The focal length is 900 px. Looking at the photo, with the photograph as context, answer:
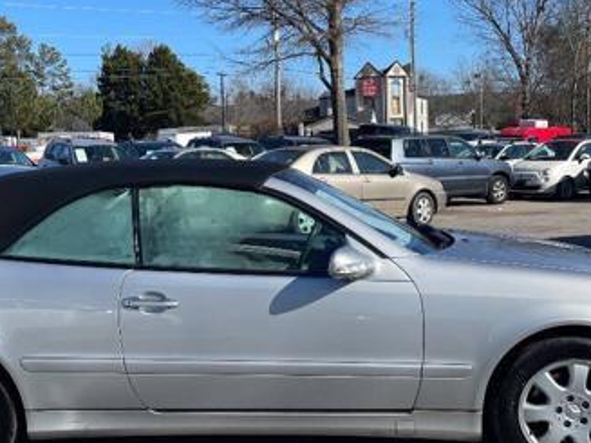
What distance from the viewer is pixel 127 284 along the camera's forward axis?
410 cm

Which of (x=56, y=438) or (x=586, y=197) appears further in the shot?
(x=586, y=197)

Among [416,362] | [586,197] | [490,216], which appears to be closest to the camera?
[416,362]

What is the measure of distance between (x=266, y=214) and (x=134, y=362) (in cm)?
92

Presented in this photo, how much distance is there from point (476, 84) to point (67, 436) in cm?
8001

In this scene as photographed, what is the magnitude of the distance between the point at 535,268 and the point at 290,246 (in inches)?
44.5

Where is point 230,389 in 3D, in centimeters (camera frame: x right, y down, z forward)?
(-30, 77, 408)

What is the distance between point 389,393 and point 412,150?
16874mm

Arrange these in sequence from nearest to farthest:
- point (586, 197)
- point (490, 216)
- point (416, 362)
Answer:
point (416, 362) → point (490, 216) → point (586, 197)

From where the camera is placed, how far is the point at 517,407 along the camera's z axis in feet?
13.5

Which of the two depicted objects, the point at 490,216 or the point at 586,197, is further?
the point at 586,197

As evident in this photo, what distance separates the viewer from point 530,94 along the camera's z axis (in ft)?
157

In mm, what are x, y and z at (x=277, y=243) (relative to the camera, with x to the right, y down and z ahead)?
(-86, 102, 4209)

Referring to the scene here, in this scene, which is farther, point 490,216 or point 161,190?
point 490,216

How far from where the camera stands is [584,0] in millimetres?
45726

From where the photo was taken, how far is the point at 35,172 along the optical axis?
450 cm

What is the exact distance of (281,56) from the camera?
84.5 feet

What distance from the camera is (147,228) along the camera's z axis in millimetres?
4228

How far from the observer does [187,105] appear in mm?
77183

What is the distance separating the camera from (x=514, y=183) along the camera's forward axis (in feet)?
73.2

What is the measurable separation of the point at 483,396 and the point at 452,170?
1698 cm

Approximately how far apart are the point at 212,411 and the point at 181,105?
73959 mm

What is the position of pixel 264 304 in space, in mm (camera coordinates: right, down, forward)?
(-139, 374, 4050)
